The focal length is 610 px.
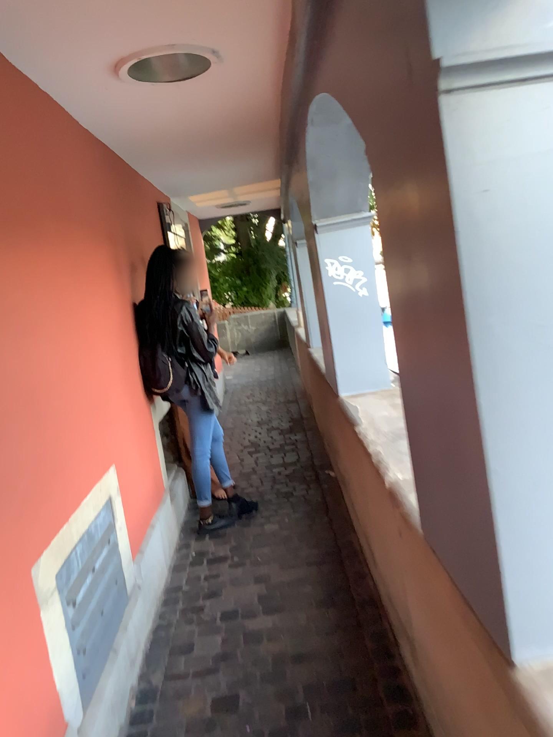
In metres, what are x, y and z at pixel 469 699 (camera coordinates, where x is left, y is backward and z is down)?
(-0.39, -1.24, 0.68)

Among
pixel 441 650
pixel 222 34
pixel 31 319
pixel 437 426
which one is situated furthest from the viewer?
pixel 222 34

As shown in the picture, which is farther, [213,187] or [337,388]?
[213,187]

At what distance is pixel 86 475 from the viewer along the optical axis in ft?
6.88

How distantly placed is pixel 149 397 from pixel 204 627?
120cm

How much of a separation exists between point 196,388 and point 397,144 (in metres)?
2.36

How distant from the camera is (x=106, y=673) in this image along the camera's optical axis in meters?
2.01

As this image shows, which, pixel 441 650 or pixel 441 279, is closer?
pixel 441 279

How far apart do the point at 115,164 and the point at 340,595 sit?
248 centimetres

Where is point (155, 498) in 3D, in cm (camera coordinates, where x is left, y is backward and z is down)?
(63, -324, 73)

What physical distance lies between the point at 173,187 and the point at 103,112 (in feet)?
6.91

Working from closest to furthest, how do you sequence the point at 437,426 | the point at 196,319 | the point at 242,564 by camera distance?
the point at 437,426 → the point at 242,564 → the point at 196,319

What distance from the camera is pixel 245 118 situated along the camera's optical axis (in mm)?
2926

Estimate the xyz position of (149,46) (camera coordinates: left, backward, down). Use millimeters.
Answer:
(405, -1981, -1016)

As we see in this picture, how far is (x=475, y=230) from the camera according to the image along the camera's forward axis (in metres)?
0.90

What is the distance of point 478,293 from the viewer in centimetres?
92

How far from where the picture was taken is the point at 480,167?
0.90m

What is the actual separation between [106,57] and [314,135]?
0.94 metres

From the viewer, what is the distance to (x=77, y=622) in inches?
73.0

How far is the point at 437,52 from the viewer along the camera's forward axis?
868 mm

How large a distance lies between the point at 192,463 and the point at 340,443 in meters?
0.84

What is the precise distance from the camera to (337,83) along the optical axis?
5.34 ft

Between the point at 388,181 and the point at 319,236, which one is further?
the point at 319,236
